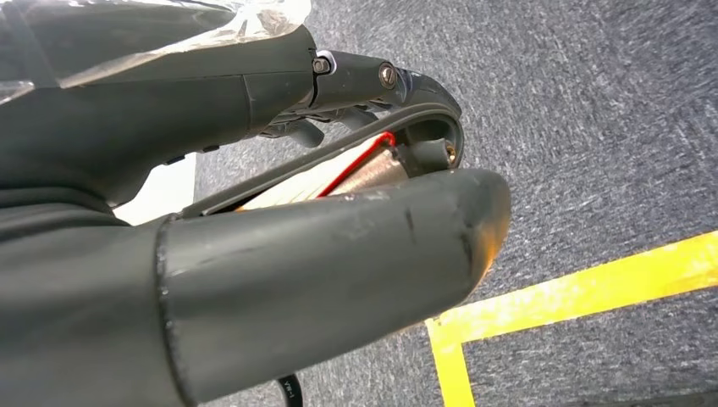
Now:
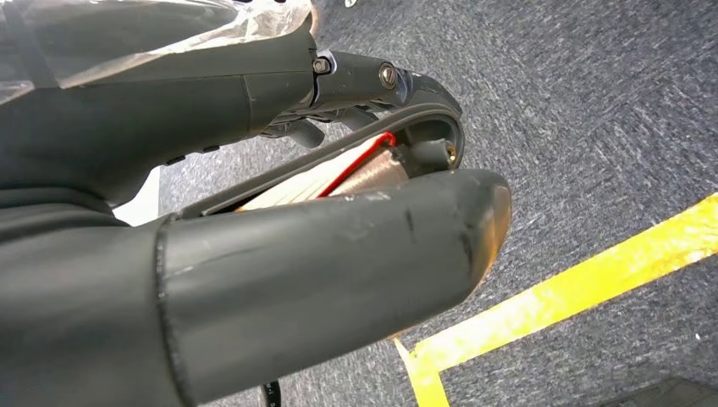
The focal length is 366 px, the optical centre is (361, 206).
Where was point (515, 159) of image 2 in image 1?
[576, 132]
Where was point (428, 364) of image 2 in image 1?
[451, 333]
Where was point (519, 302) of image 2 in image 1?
[557, 286]
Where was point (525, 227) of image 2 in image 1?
[576, 209]
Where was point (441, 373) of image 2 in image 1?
[464, 344]
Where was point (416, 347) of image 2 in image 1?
[441, 315]
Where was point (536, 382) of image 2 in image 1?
[563, 369]
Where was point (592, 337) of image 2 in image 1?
[634, 334]
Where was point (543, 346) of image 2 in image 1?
[576, 334]
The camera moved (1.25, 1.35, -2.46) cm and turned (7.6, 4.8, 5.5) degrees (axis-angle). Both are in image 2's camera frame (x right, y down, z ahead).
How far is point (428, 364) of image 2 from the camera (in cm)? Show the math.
Match in image 1: (451, 333)
Lens distortion: small
Corrected for the turn = (451, 333) rotated by (-7.6, -4.8, -5.5) degrees = (438, 379)
Parallax in y = 379 - 364 = 15 px
Pixels from centre = 379 - 206 = 173 px
Depth = (focal length · move down - pixels from centre · move ahead) / parallax = (366 · 1.35 - 173 · (-2.46)) / 15 = (494.1 - (-425.58)) / 15 = 919.68 / 15 = 61.3 cm
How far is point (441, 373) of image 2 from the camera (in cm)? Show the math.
Match in image 1: (464, 344)
Lens distortion: small
Corrected for the turn = (464, 344) rotated by (-7.6, -4.8, -5.5) degrees = (452, 389)
Parallax in y = 389 - 373 = 16 px
Pixels from centre = 389 - 206 = 183 px
Depth = (focal length · move down - pixels from centre · move ahead) / parallax = (366 · 1.35 - 183 · (-2.46)) / 16 = (494.1 - (-450.18)) / 16 = 944.28 / 16 = 59.0 cm
